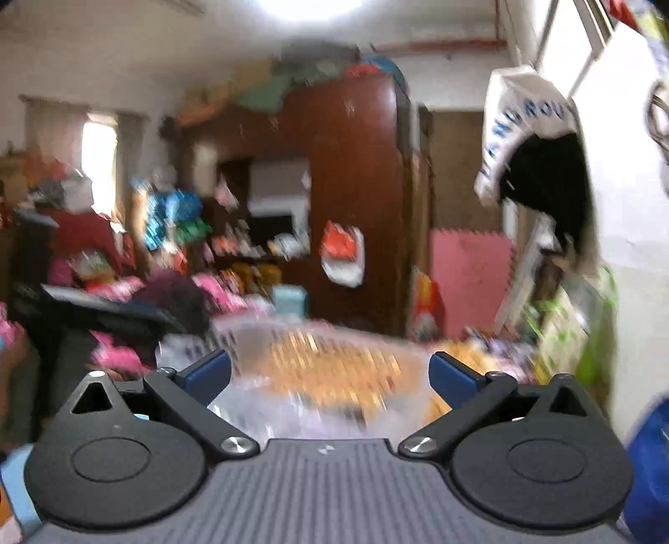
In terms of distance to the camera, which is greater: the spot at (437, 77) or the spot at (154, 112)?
spot at (154, 112)

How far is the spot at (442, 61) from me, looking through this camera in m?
2.43

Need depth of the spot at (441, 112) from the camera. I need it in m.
2.53

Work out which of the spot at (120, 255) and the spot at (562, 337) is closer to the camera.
spot at (562, 337)

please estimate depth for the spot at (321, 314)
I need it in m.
2.71

